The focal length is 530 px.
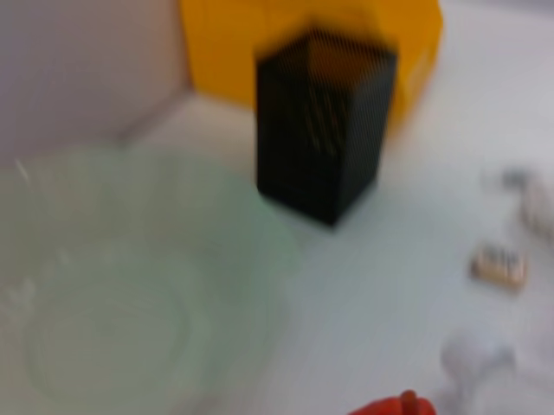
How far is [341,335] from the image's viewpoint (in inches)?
12.20

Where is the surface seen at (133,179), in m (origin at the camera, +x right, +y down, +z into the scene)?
(-0.093, -0.020, 0.357)

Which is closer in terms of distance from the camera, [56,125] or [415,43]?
[56,125]

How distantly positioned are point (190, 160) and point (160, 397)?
0.500 feet

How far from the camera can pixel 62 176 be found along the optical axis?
346mm

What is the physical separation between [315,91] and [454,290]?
0.505 feet

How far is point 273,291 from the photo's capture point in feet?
1.09

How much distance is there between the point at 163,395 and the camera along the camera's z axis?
276 millimetres

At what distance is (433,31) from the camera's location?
485 millimetres

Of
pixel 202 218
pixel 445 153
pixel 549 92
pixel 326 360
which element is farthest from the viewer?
pixel 549 92

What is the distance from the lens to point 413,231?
378mm

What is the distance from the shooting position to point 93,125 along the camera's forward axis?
1.400 ft

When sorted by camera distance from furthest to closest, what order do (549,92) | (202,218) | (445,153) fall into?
(549,92) → (445,153) → (202,218)

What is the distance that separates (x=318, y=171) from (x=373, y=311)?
0.10m

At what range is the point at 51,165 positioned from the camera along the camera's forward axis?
1.126 feet

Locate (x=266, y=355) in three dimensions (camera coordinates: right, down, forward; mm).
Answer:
(-3, 83, 298)

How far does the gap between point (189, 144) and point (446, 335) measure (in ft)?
0.85

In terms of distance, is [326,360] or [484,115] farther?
[484,115]

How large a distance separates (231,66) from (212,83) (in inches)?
1.31

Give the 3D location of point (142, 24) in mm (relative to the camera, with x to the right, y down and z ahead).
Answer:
(-107, -153, 440)

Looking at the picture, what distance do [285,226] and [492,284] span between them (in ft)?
0.47

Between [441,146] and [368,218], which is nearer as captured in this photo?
[368,218]

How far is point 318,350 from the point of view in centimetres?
30.2
